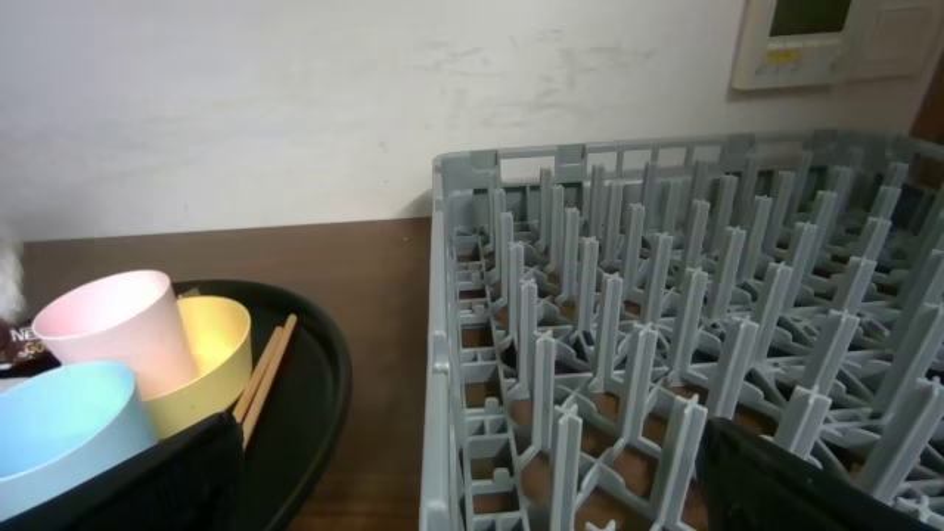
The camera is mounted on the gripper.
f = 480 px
Would the bowl seen at <74, 415> remain out ahead of the end effector after it moves 7 inches forward?
Answer: No.
Estimate how much forward motion is left before the fingertips come level with the shallow black tray seen at <300, 427>. Use inches. Tell me briefly.
Answer: Estimated 6.8 inches.
The gripper needs to line up with the shallow black tray seen at <300, 427>; what side-to-side move does that take in inches? Reply in plain English.
Answer: Roughly 4.5 inches left for the shallow black tray seen at <300, 427>.
does the gripper need to shift left to line up with the bowl seen at <74, 415>
Answer: Yes.
